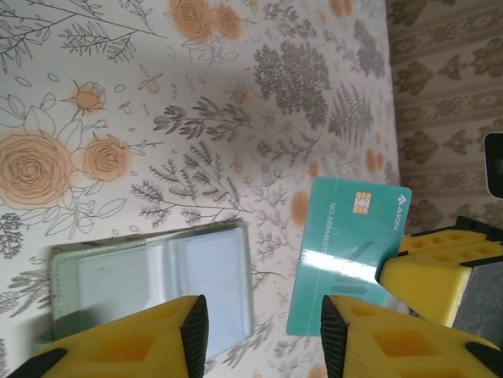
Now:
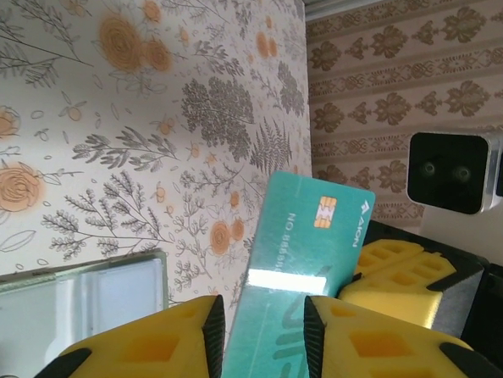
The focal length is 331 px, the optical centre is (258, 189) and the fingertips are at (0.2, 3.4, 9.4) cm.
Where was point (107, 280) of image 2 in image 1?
[193, 247]
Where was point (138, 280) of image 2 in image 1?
[222, 248]
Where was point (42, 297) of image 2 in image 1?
[136, 261]
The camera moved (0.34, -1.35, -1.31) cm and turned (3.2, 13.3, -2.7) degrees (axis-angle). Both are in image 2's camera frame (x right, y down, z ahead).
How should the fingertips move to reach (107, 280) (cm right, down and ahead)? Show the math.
Match in image 1: (193, 247)
Lens distortion: small, but the point shifts too little to triangulate reliably
Estimated depth: about 24.1 cm
Right of the camera = (x - centre x) * depth / focal length = (107 - 258) * 24.1 / 331 = -11.0 cm
Down from the camera = (y - centre y) * depth / focal length = (280 - 189) * 24.1 / 331 = 6.6 cm
From the fingertips = (right, down, depth) - fingertips = (-11.0, 6.6, 24.1) - (0.2, 3.4, 9.4) = (-11.2, 3.2, 14.7) cm
Between the fingers? no
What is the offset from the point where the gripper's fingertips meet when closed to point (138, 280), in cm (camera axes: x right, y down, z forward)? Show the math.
Match in image 1: (222, 248)
Lens distortion: small
Without the rotation = (222, 248) rotated by (-3.2, -13.3, 2.7) degrees = (136, 267)
Shift in y = 267 - 280 = -13 px
Pixels from centre = 267 - 189 = 78 px
Depth = (focal length * move down - pixels from centre * move ahead) / shift = (331 * (-1.35) - 78 * (-1.31)) / (-13) = (-446.85 - (-102.18)) / (-13) = -344.67 / (-13) = 26.5 cm
Right of the camera = (x - centre x) * depth / focal length = (138 - 258) * 26.5 / 331 = -9.6 cm
Down from the camera = (y - centre y) * depth / focal length = (280 - 189) * 26.5 / 331 = 7.3 cm
From the fingertips = (right, down, depth) - fingertips = (-9.6, 7.3, 26.5) - (0.2, 3.4, 9.4) = (-9.8, 3.9, 17.1) cm
Between the fingers? no
